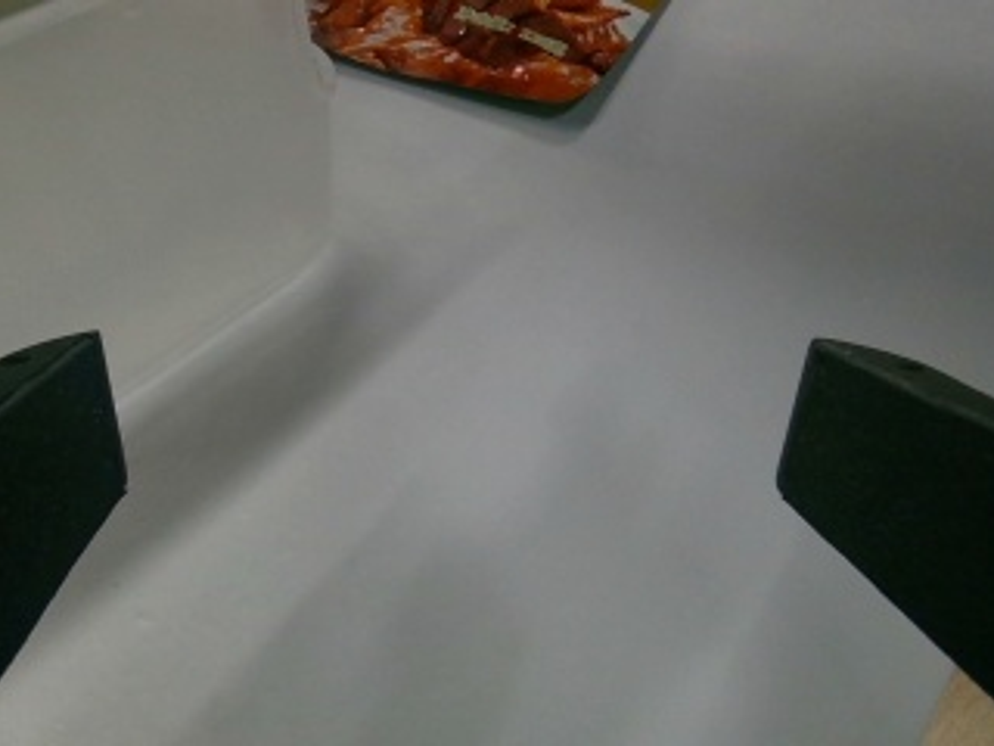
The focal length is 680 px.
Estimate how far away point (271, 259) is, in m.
0.177
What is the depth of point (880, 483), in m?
0.076
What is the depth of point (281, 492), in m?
0.154
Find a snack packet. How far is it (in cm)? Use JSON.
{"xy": [529, 51], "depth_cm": 23.7}
